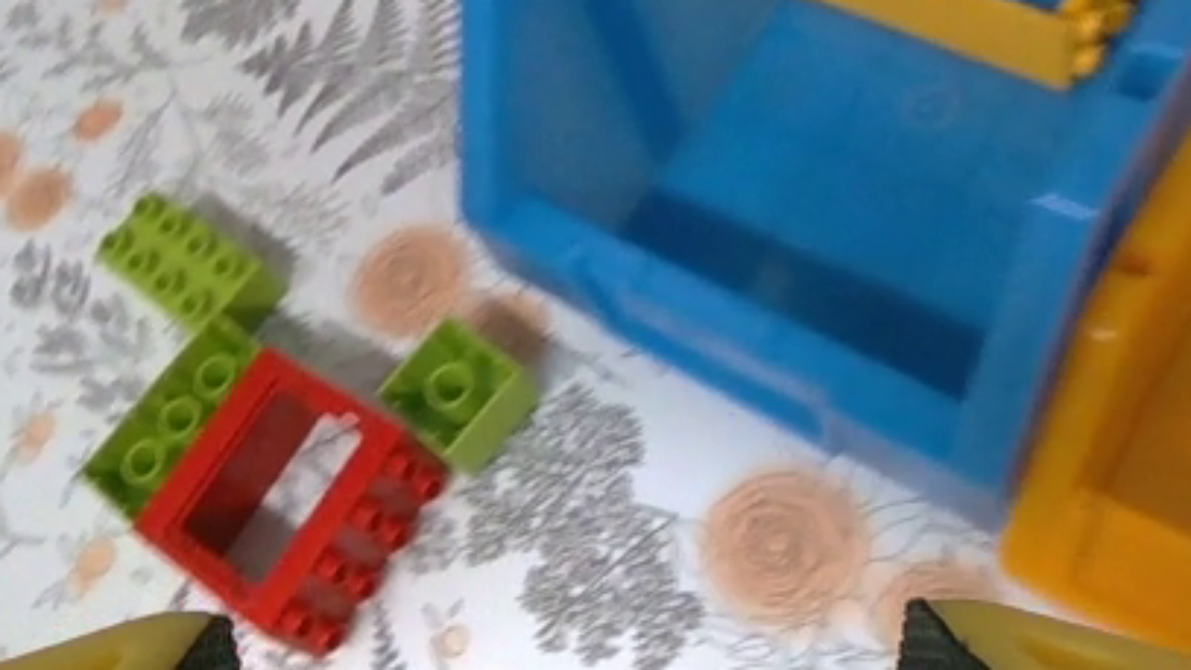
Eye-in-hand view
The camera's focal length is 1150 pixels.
[request] Before I do anything, I need to know how wide the green lego near (460, 387) is. [cm] No need to be exact. Digits only.
[reply] 4
[request] Looking at the picture, what's the actual width of the green brick near (168, 253)? [cm] No need to be exact. Digits only.
[reply] 3
[request] Which one is closer to the lens, the green brick near (168, 253) or the blue bin, in this image?
[reply] blue bin
[request] How far into the scene is the green lego near (460, 387), counting from the camera? [cm] No need to be exact. Digits only.
[reply] 33
[request] Distance from the red hollow frame lego near (329, 569) to the green brick near (168, 253)? [cm] No need to be exact. Digits only.
[reply] 14
[request] distance camera the red hollow frame lego near (329, 569)
[cm] No need to be exact. Digits only.
[reply] 30
